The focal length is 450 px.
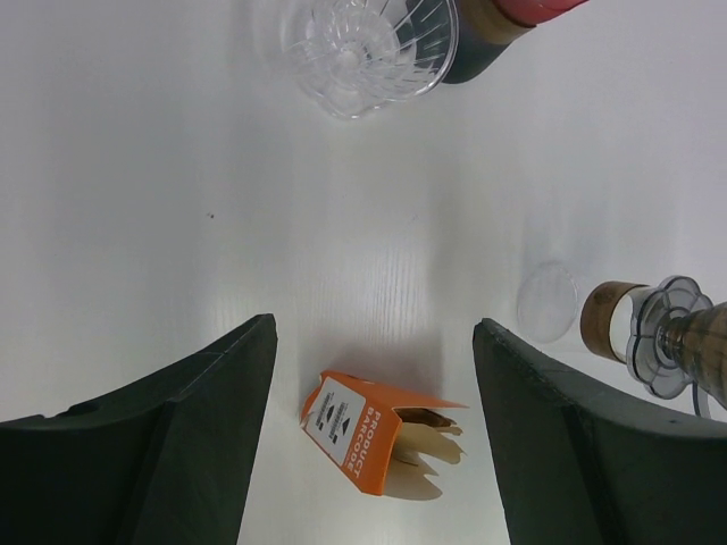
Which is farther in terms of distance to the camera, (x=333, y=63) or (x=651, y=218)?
(x=651, y=218)

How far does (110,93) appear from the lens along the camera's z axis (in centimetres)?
30.9

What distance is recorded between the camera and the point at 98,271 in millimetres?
316

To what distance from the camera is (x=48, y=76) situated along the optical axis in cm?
29.5

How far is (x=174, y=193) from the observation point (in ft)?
1.081

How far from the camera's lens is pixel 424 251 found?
411mm

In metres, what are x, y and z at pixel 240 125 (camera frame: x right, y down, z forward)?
(-0.100, -0.114, 0.342)

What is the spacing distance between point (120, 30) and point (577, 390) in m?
0.364

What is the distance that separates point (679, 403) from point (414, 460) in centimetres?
39.6

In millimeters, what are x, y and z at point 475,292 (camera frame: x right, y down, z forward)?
(104, 19, 435)

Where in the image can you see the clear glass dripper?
(368,43)

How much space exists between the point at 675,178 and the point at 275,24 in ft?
1.582

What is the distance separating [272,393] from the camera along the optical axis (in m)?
0.371

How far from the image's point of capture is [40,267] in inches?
11.93

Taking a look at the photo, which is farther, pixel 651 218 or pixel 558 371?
pixel 651 218

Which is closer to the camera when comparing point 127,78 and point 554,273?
point 127,78

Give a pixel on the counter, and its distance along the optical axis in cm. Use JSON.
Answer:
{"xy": [136, 204], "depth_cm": 32.1}

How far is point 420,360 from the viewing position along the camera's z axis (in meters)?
0.420

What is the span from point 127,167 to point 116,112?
0.125 feet
